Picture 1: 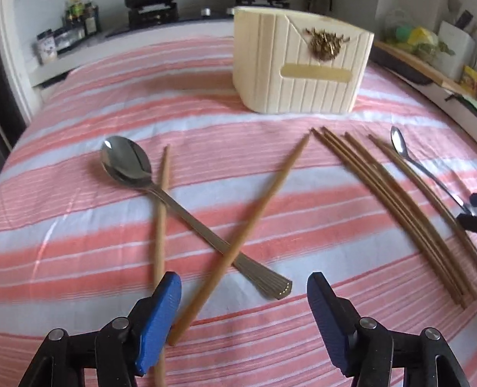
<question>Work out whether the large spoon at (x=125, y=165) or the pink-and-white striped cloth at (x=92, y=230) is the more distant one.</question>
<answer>the large spoon</answer>
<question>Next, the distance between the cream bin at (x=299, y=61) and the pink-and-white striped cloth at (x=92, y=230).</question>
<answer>around 235 mm</answer>
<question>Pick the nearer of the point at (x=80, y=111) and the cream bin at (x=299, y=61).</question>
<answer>the cream bin at (x=299, y=61)</answer>
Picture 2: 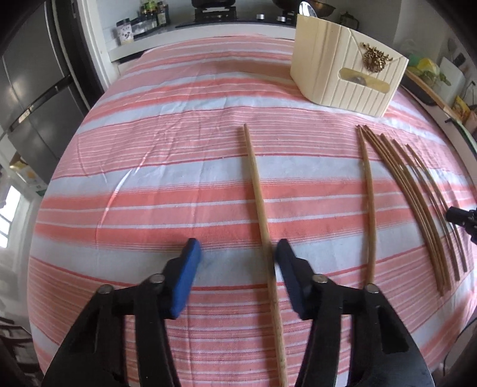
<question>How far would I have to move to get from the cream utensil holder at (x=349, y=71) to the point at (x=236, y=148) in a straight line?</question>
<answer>around 181 mm</answer>
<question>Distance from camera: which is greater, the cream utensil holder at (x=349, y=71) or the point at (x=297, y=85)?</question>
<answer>the point at (x=297, y=85)</answer>
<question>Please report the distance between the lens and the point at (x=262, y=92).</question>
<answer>around 218 mm</answer>
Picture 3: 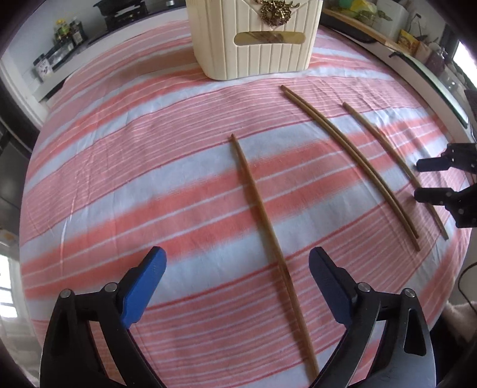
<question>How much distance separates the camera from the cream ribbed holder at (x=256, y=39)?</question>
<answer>around 157 mm</answer>
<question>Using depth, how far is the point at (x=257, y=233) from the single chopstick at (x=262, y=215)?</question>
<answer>around 14 mm</answer>
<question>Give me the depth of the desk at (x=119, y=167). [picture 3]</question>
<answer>around 149 mm</answer>
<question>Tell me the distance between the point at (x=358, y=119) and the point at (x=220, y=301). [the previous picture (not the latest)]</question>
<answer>around 267 mm</answer>
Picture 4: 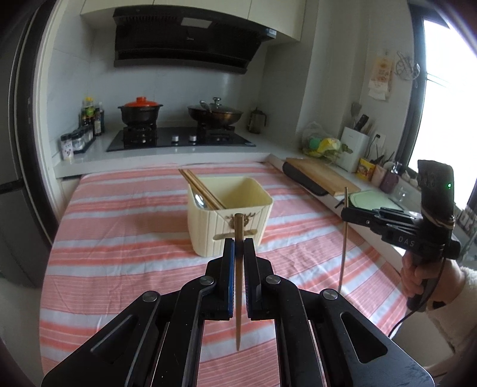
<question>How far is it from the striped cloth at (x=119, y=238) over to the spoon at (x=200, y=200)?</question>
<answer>around 211 mm</answer>
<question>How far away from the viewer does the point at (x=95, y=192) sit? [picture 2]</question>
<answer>around 141 mm</answer>
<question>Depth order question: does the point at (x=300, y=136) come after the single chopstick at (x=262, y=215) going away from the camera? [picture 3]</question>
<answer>yes</answer>
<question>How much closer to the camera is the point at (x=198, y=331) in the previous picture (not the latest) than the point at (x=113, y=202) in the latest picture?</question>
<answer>348 mm</answer>
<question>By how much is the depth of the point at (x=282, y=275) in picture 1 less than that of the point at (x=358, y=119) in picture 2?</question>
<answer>67 mm</answer>
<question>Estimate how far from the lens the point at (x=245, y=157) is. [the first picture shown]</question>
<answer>around 201 mm</answer>
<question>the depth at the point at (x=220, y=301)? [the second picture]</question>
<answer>around 101 mm</answer>
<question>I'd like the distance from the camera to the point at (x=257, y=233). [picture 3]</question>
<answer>around 126 mm</answer>
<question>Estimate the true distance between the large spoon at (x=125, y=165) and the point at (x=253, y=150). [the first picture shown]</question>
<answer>around 110 mm</answer>
